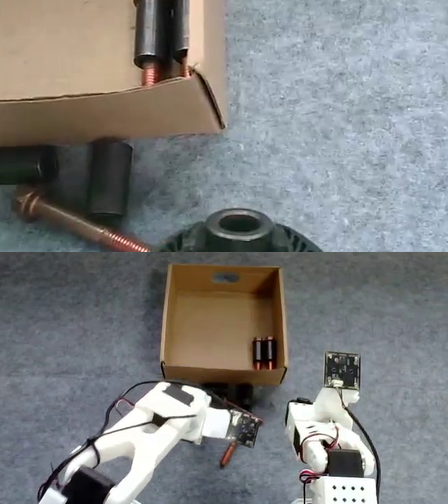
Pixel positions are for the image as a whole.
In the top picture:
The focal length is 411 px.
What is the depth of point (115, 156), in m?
0.195
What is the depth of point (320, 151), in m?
0.206
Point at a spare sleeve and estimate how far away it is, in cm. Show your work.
Position in the image: (108, 181)
Opposite edges: (106, 224), (111, 139)
Size in pixels = √((111 − 106)² + (224 − 139)²) = 85 px
Real size ≈ 4.0 cm
Depth = focal length × real size ÷ size in pixels = 411 × 4.0 ÷ 85 = 19.3 cm
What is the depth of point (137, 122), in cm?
18.2
